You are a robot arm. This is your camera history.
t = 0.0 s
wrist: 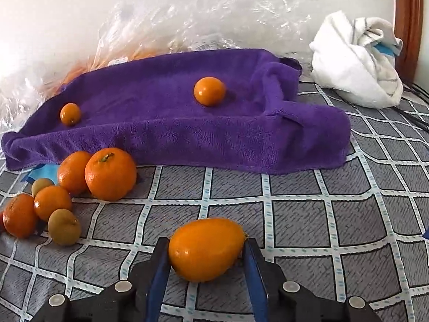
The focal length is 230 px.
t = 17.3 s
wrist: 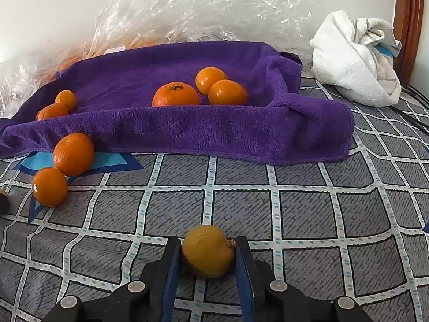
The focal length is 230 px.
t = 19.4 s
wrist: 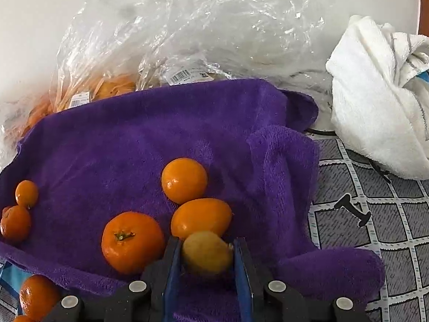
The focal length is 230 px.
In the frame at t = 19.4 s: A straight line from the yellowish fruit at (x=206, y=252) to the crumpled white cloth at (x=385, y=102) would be 17.0 centimetres long.
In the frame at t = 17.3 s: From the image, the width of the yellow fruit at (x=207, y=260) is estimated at 2.6 centimetres.
